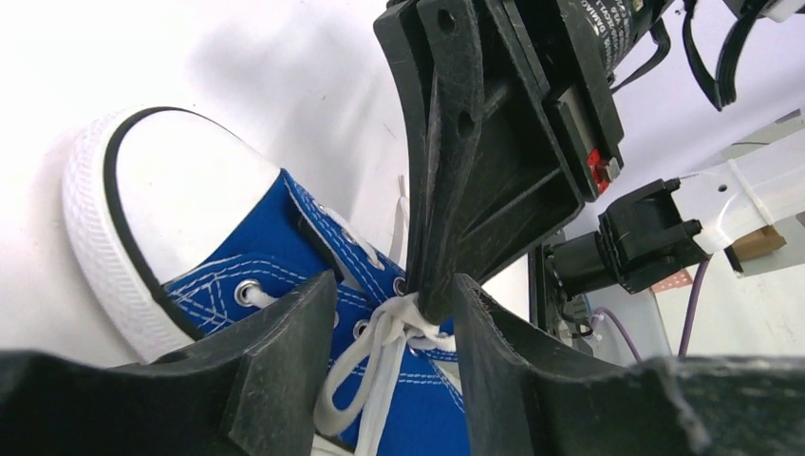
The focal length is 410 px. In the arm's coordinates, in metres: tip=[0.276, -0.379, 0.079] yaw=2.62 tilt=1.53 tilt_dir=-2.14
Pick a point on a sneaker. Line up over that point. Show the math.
Sneaker: pixel (202, 233)
Spot straight below the gripper: (346, 301)
Error right in the picture ≈ -0.059 m
Error up in the picture ≈ 0.006 m
Picture right, in the arm's axes = (cos(yaw), sin(yaw)) = (cos(2.62), sin(2.62)) = (-0.867, 0.498)
Picture up, in the arm's axes = (-sin(yaw), cos(yaw)) = (-0.498, -0.867)
Move = error right × picture right + error up × picture up = -0.059 × (-0.867, 0.498) + 0.006 × (-0.498, -0.867) = (0.048, -0.035) m
New position = tip + move = (0.276, -0.379) + (0.048, -0.035) = (0.324, -0.414) m
Length of the move = √(0.048² + (-0.035)²) = 0.059 m
Lined up before the move (within 0.02 m)? 0.059 ≥ 0.02, so no
